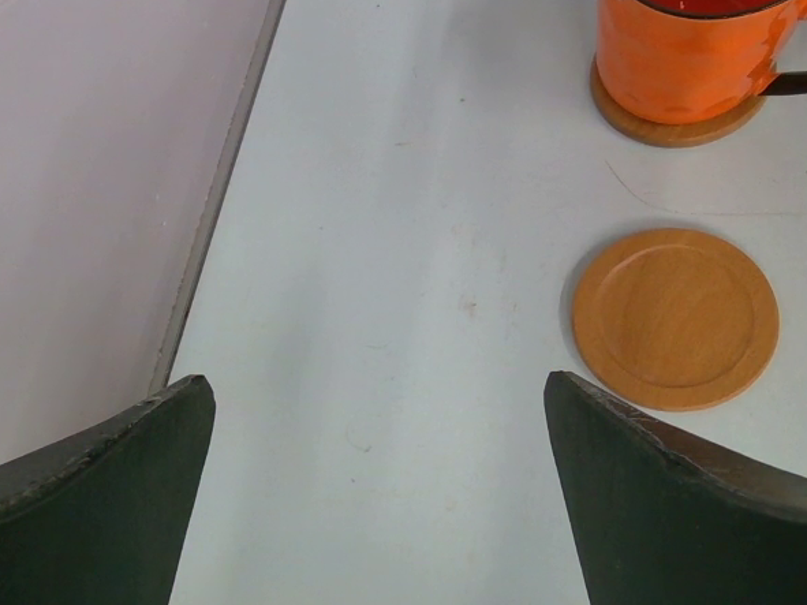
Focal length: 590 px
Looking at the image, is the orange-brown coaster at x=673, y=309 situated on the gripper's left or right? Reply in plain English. Compared with the jaws, the orange-brown coaster at x=673, y=309 is off to the right.
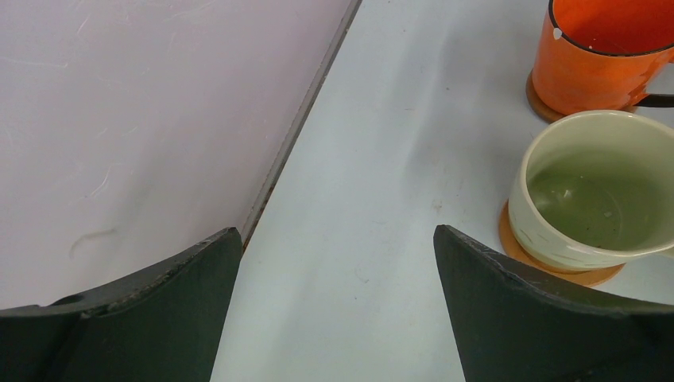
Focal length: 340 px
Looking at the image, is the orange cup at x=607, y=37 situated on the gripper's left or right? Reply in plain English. Compared with the jaws, the orange cup at x=607, y=37 is off to the right.
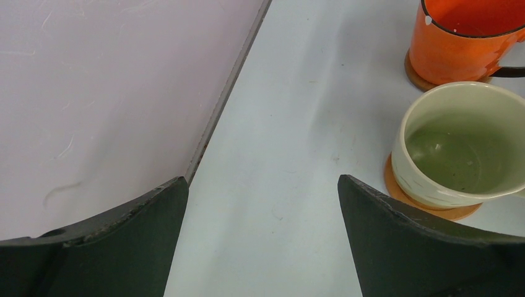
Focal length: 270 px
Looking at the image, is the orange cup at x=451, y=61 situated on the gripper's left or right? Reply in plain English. Compared with the jaws, the orange cup at x=451, y=61 is off to the right.
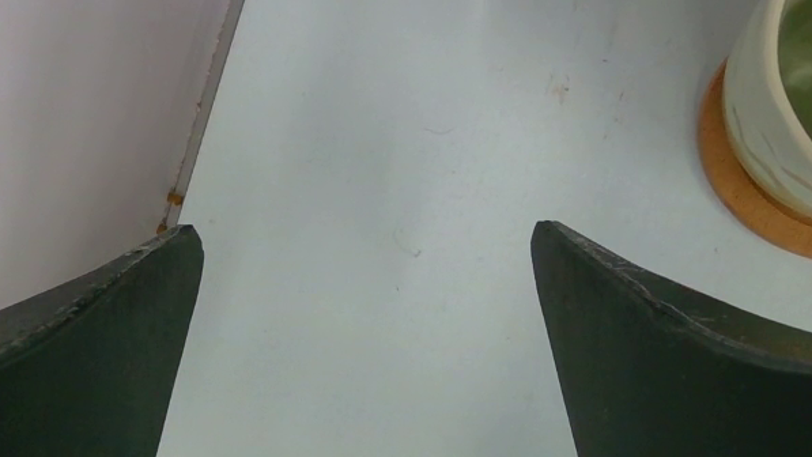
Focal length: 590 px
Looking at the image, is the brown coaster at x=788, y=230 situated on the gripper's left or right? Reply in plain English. Compared with the jaws, the brown coaster at x=788, y=230 is off to the right.
